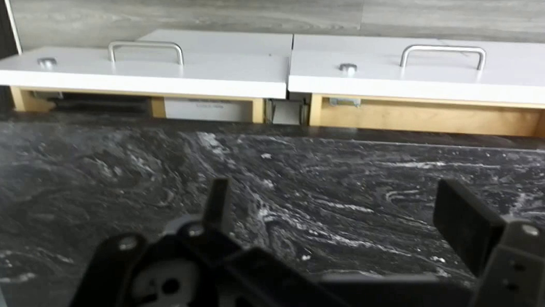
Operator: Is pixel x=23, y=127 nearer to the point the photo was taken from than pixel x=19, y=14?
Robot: Yes.
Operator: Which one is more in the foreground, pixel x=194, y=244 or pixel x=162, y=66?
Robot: Pixel x=194, y=244.
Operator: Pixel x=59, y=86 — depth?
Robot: About 48.5 centimetres.
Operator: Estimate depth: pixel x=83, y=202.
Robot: About 49.4 centimetres.
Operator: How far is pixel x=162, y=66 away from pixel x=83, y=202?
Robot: About 21.2 centimetres.
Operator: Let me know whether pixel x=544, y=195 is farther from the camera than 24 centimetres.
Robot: Yes.
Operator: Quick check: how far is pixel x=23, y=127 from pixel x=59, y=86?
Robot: About 7.1 centimetres.
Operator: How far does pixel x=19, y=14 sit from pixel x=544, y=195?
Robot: About 153.5 centimetres.
